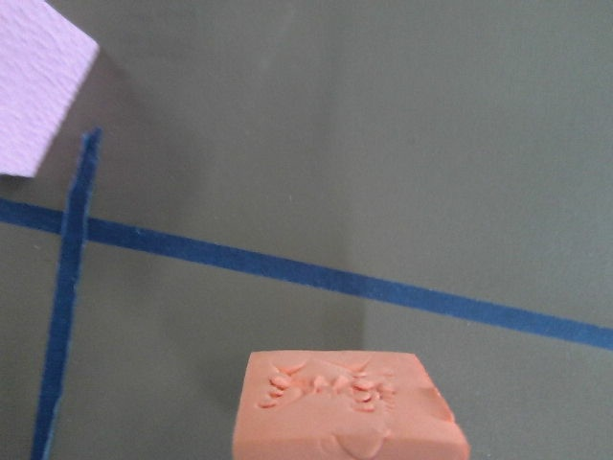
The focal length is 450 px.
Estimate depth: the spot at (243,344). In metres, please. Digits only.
0.178
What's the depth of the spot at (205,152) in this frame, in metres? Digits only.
0.172
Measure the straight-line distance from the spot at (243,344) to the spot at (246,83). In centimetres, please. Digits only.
10.2
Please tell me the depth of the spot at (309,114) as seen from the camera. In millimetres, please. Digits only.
173
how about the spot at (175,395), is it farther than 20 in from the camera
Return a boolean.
false
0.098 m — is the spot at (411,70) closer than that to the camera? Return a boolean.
false
